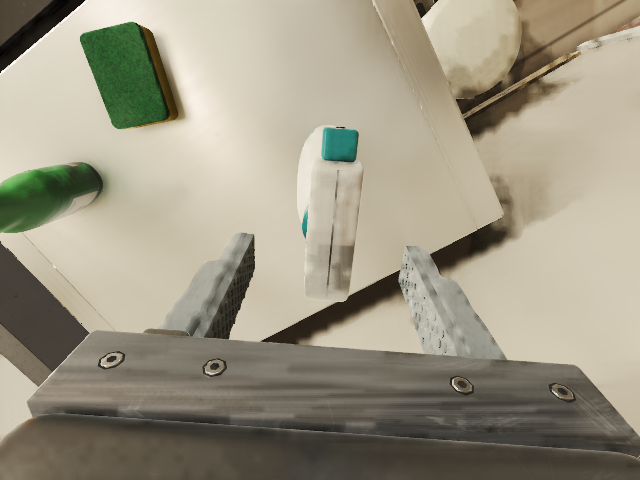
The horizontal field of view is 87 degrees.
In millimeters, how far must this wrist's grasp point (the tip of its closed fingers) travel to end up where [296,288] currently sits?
316

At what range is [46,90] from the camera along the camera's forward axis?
0.386m

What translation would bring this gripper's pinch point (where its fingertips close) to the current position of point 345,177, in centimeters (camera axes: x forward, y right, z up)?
(-1.5, 0.7, 3.6)

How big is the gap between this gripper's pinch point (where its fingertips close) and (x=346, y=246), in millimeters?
10

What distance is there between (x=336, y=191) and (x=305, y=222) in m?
0.056

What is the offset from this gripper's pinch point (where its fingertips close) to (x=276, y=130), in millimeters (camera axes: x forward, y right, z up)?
(235, -56, 139)

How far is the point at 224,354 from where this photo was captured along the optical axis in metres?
0.071

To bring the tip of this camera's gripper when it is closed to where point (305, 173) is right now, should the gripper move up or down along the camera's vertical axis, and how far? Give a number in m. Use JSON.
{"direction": "up", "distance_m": 0.065}

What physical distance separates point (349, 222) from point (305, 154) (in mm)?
153

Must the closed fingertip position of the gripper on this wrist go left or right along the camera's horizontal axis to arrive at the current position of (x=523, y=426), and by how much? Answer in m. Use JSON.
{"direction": "right", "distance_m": 0.033}

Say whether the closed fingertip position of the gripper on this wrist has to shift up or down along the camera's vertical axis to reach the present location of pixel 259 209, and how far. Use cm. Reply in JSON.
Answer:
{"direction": "up", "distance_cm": 4.8}

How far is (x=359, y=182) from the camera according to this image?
0.150 metres

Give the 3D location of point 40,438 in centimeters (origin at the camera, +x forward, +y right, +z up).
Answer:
(5.2, -4.3, -3.1)

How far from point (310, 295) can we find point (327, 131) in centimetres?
8.2

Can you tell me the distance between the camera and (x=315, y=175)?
0.487 feet

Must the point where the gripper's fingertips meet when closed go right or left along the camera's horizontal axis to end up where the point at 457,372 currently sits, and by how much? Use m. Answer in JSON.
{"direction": "right", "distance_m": 0.025}

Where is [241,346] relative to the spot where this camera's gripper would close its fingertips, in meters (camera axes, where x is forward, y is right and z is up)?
(-0.090, -0.021, -0.015)

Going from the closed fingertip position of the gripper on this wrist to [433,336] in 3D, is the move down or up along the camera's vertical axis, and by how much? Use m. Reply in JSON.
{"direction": "down", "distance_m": 0.024}

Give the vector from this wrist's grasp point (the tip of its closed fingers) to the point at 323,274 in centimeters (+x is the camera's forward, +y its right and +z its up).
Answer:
(0.4, -0.2, -0.9)

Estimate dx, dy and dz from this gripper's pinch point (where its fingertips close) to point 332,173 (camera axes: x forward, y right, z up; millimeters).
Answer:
(-16, 1, 38)
